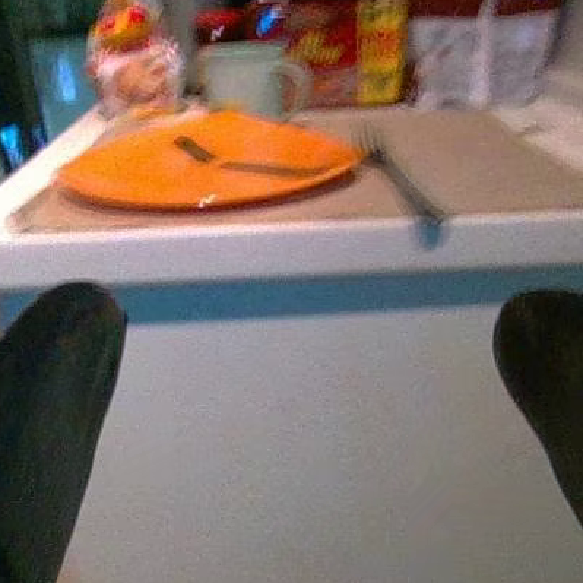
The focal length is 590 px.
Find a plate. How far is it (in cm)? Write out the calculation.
Location: (139, 171)
Edges: (55, 177), (350, 145)
Span in pixels = sqrt((350 - 55)^2 + (177 - 145)^2) = 297 px
Real span: about 23.5 cm
Depth = focal length * real span / span in pixels = 590 * 23.5 / 297 = 46.7 cm
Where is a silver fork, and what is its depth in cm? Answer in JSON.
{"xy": [373, 145], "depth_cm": 54.3}
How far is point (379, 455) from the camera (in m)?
0.481
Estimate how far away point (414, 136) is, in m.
0.568
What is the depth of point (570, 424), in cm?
8.2
